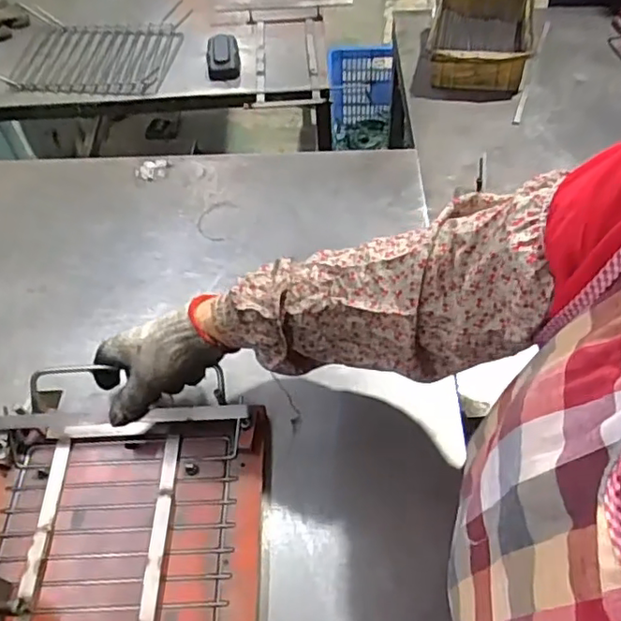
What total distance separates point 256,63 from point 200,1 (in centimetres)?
21.0

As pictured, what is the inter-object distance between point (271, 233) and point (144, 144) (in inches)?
61.28

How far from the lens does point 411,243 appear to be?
1.412ft

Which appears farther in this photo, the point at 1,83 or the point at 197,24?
the point at 197,24

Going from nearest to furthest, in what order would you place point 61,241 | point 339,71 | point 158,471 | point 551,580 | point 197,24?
point 551,580 → point 158,471 → point 61,241 → point 197,24 → point 339,71

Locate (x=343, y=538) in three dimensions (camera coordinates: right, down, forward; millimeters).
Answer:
(27, 189, 491)

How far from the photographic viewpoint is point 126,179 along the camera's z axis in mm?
783

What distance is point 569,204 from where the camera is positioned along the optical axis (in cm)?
32.4

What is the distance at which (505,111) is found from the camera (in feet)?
3.51

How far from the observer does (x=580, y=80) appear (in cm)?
111.2

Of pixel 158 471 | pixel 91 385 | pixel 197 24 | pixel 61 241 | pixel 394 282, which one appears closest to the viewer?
pixel 394 282

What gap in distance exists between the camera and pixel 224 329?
0.48 metres

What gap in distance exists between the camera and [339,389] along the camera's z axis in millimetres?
577

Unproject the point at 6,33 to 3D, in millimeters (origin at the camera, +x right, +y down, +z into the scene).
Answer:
(-518, -472, 1074)

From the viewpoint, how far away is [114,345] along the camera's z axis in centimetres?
52.2

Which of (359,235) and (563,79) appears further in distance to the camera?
(563,79)

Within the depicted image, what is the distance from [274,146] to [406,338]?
1.88m

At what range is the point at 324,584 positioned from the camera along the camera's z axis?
46.7cm

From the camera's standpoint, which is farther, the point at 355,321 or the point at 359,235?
the point at 359,235

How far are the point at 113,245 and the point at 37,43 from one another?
1.886 feet

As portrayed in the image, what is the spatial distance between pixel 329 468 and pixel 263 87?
0.67m

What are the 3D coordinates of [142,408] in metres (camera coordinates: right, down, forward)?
(-0.142, 0.084, 0.517)

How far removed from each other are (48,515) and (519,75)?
101.3 cm
